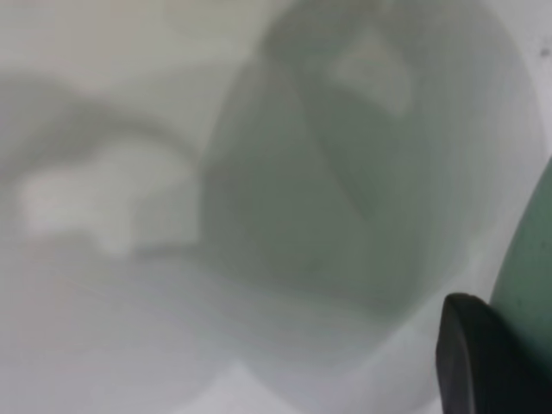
How far off is pixel (80, 335) from whoever took this picture?
16.2cm
Give me the direct distance from pixel (328, 189) to pixel (34, 159).
10.5cm
the depth at pixel (128, 153)?
16.6cm
From where this photo was taken, how far away is pixel (34, 159)?
15.1cm
Find the depth of pixel (461, 208).
24.9cm
